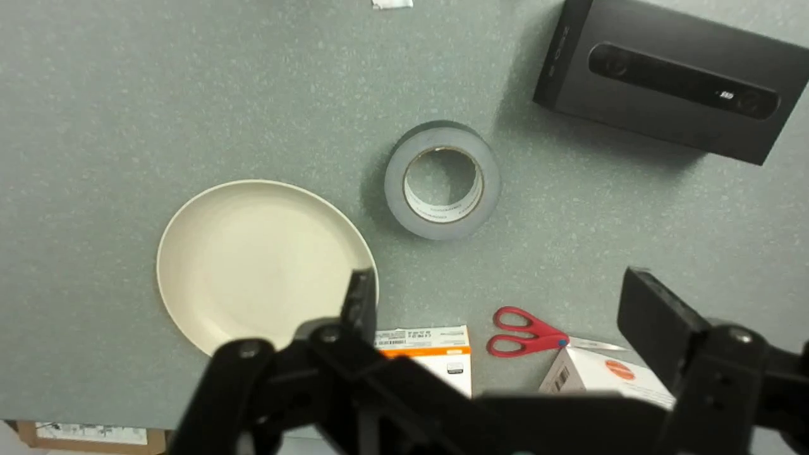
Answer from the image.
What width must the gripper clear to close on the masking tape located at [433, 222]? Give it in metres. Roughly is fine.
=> Approximately 0.11 m
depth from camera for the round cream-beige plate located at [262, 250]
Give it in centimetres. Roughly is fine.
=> Approximately 54 cm
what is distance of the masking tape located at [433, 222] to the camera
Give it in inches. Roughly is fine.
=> Approximately 19 in
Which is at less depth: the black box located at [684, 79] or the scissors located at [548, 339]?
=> The black box
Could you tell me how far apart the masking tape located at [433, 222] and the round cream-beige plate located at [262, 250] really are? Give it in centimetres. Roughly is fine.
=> Approximately 21 cm
